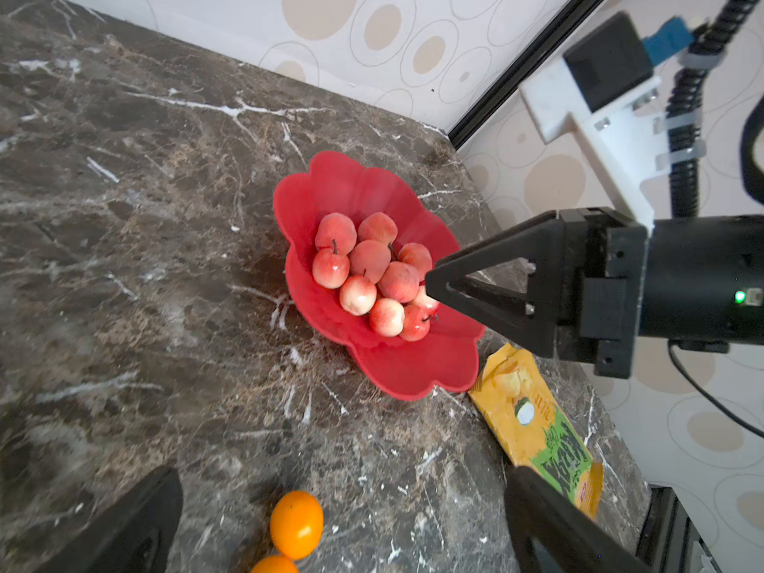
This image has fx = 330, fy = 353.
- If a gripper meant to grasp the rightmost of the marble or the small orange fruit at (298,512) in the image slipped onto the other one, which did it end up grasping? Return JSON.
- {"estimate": "the marble"}
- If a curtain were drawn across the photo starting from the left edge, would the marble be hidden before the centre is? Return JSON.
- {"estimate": "yes"}
